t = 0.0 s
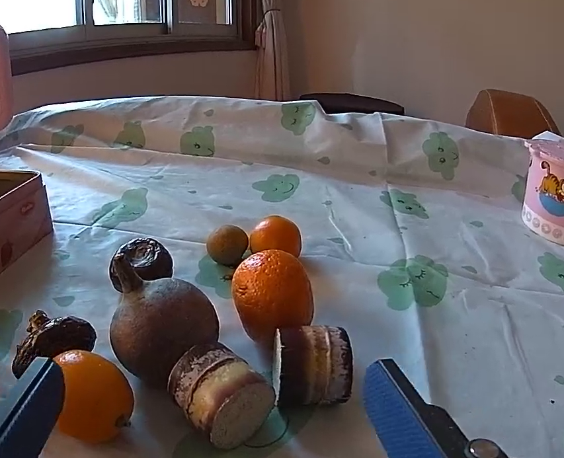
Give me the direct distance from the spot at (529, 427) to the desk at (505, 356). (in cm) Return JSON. {"answer_cm": 5.0}
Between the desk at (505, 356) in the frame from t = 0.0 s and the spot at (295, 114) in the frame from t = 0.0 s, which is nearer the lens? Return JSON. {"answer": "desk at (505, 356) in the frame from t = 0.0 s"}
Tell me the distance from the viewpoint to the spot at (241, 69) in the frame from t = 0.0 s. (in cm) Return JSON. {"answer_cm": 226.4}
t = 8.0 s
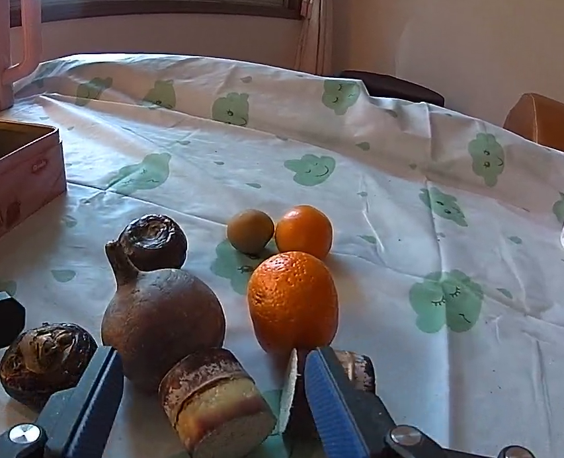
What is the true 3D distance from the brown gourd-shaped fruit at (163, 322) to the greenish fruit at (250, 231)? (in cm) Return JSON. {"answer_cm": 10.8}
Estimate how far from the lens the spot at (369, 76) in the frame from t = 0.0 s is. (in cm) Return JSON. {"answer_cm": 242.4}
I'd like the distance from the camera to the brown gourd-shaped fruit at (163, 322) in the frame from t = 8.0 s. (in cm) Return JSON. {"answer_cm": 13.0}
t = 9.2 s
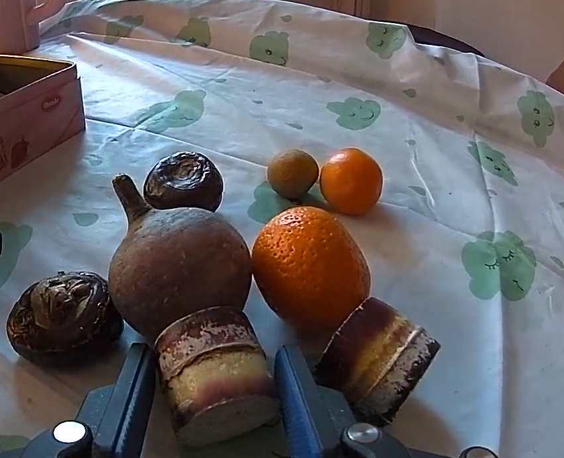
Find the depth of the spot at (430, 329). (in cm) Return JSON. {"answer_cm": 16.0}
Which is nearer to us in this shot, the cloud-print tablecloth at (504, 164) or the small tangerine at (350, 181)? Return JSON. {"answer": "small tangerine"}
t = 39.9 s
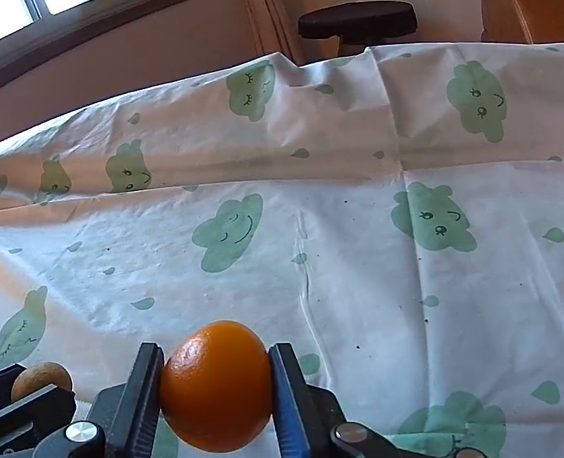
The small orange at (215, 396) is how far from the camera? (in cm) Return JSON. {"answer_cm": 9.7}
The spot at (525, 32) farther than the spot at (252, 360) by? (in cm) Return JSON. {"answer_cm": 74.8}
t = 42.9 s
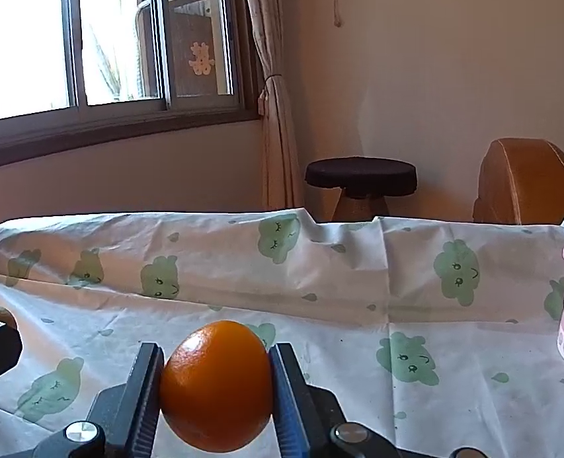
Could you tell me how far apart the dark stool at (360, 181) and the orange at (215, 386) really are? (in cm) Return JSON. {"answer_cm": 195.6}
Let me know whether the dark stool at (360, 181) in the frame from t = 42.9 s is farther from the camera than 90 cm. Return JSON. {"answer": true}
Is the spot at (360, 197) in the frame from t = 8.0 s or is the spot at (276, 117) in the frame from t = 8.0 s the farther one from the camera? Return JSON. {"answer": "spot at (276, 117) in the frame from t = 8.0 s"}
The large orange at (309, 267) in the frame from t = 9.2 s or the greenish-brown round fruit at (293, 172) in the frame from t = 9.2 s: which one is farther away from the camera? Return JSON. {"answer": "greenish-brown round fruit"}
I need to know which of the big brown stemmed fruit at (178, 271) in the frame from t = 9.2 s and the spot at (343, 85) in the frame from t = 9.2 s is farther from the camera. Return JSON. {"answer": "spot at (343, 85) in the frame from t = 9.2 s"}
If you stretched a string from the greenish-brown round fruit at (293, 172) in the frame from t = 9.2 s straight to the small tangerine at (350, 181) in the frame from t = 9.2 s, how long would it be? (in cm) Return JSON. {"answer_cm": 3.0}
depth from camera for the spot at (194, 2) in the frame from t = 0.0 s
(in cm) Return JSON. {"answer_cm": 193.3}
